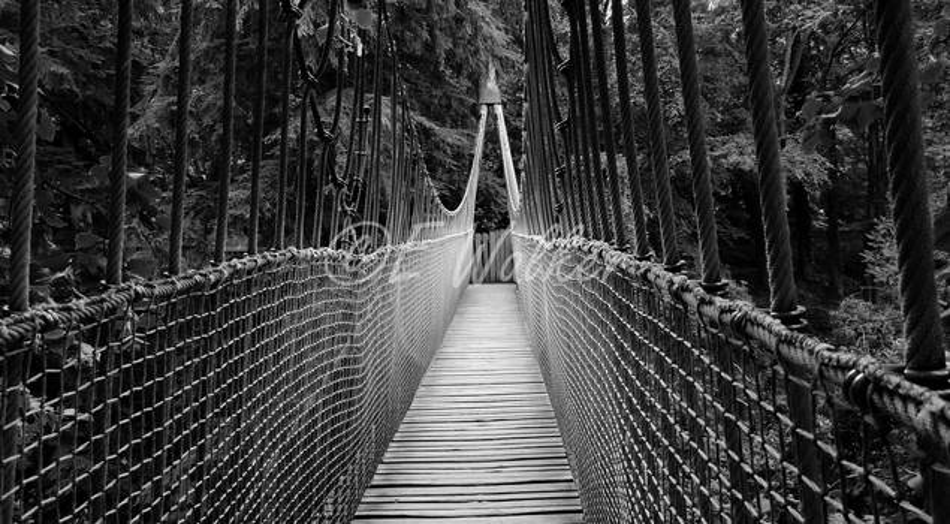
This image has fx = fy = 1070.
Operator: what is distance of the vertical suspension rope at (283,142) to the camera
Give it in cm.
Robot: I'd estimate 445.4 centimetres.
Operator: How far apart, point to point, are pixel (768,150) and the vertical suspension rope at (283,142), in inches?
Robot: 79.1 inches
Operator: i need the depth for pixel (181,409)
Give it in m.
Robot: That's 3.914 metres.
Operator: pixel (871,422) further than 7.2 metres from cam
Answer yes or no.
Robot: no
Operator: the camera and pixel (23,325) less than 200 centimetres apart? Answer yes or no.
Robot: no
